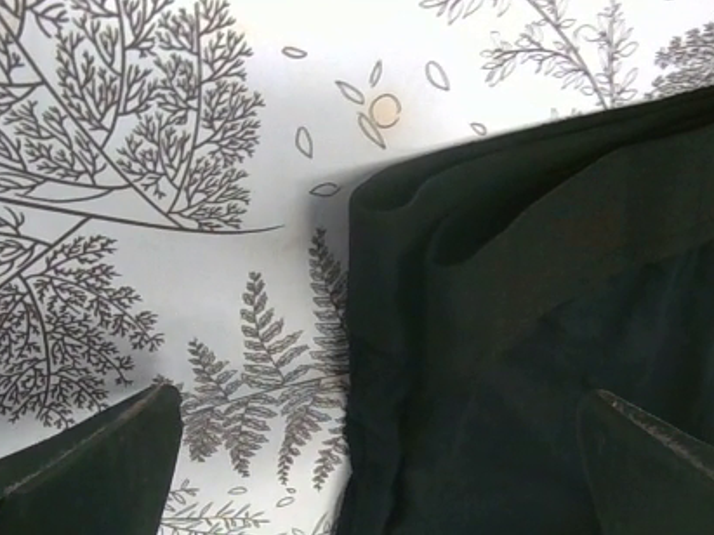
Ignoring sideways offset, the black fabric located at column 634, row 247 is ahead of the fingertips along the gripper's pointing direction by 6 cm.
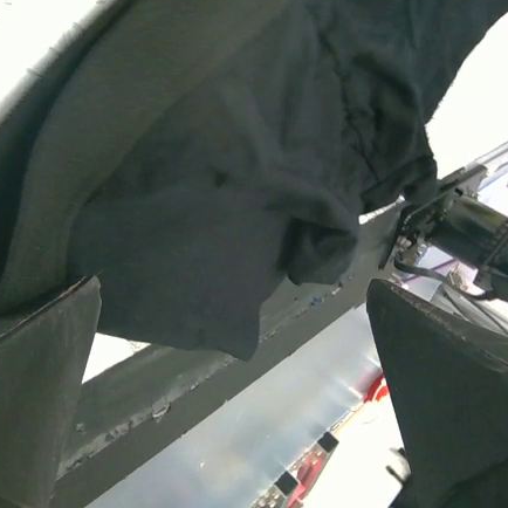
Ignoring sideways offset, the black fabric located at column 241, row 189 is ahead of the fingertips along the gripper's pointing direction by 6 cm.
